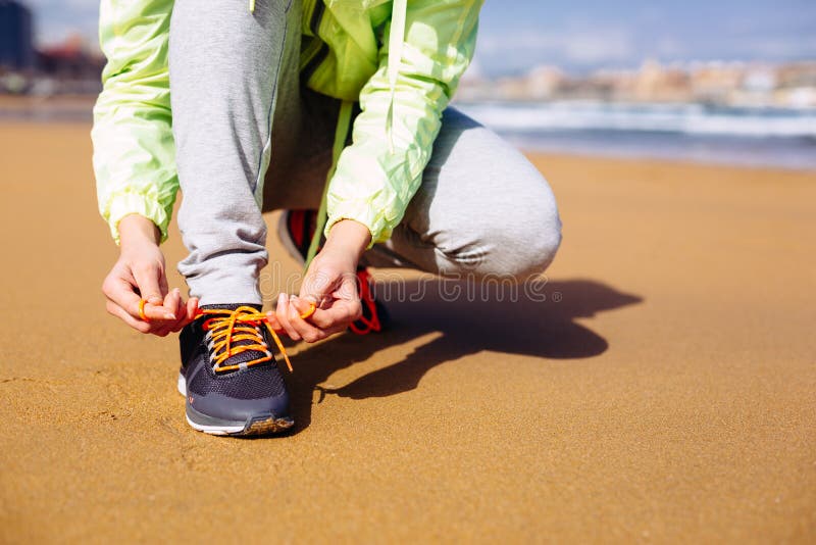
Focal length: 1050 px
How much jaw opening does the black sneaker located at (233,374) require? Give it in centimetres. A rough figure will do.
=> 11
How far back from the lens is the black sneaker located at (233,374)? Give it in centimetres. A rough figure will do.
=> 97
